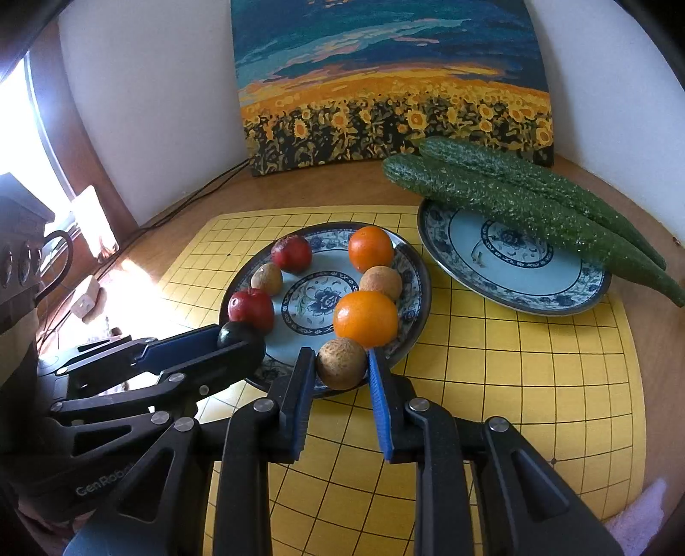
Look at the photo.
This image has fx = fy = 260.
(1) How far back from the lens is the orange @ (365, 319)?
Solution: About 5.1 in
(2) Tell me how far into the scene the plum @ (231, 332) sits, measured from the camera.
Solution: About 5.3 in
(3) What's nearer the camera in this picture, the surface at (233, 237) or the brown round fruit @ (341, 362)?
Solution: The brown round fruit @ (341, 362)
(4) How far from the camera would you say the surface at (531, 309) is?
Solution: About 4.8 in
(5) I'd like the distance from the camera to the surface at (348, 380).
Solution: About 4.3 in
